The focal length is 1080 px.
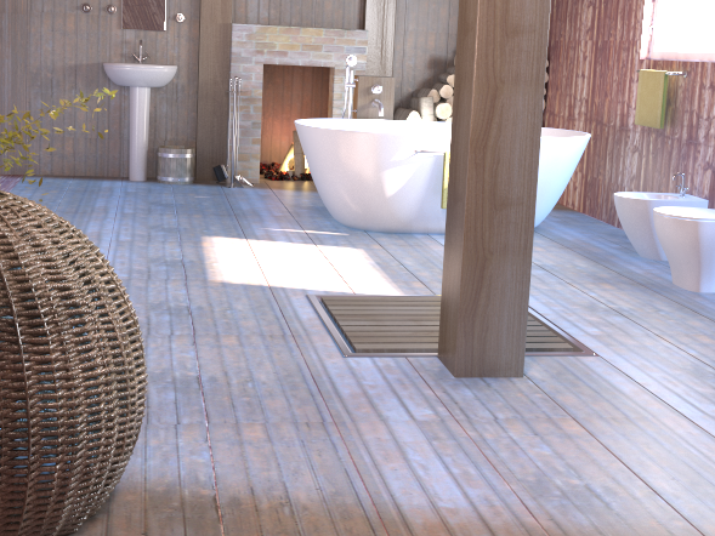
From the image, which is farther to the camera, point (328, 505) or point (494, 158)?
point (494, 158)

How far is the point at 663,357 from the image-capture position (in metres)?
4.28

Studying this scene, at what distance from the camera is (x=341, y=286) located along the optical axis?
5.23 m

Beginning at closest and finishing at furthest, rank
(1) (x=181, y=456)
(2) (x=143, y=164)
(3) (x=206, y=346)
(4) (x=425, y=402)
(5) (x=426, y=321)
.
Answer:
(1) (x=181, y=456), (4) (x=425, y=402), (3) (x=206, y=346), (5) (x=426, y=321), (2) (x=143, y=164)

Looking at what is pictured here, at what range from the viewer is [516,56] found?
367 centimetres

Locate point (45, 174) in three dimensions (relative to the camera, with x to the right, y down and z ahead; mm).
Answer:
(-2550, -769, 8744)

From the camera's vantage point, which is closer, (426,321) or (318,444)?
(318,444)

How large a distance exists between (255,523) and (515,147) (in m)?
1.70

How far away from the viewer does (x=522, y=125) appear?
3.72m

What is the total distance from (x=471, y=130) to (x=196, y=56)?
551cm

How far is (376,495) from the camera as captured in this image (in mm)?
2837

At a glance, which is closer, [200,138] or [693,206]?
[693,206]

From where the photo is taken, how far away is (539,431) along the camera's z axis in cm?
338

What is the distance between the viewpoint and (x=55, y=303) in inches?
92.4

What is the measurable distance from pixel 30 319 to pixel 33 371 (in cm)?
11

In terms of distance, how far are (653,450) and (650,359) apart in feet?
3.36

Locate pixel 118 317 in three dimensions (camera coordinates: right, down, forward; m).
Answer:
(-0.56, 0.11, 2.53)

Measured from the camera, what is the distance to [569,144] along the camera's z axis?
680cm

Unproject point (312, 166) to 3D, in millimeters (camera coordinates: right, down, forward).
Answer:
(-286, -647, 6835)

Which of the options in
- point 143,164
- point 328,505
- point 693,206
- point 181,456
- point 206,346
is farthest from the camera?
point 143,164

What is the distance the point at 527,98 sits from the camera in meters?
3.70

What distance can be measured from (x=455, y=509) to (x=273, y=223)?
433 centimetres

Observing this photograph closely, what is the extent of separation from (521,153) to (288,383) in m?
1.13
